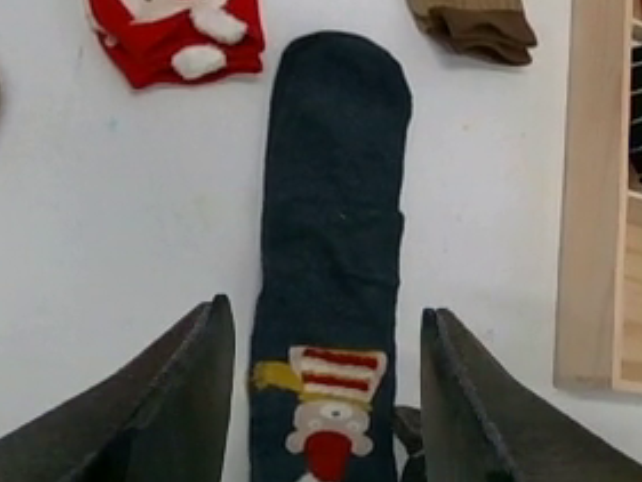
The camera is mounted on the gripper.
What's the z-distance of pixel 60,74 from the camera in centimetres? Approx. 41.9 cm.
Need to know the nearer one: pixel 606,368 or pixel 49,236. Pixel 49,236.
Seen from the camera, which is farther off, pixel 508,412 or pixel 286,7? Pixel 286,7.
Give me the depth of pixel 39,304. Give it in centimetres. Approx. 40.6 cm.
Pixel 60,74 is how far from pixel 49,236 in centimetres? Approx. 7.6 cm.
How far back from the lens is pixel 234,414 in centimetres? Approx. 44.3 cm.
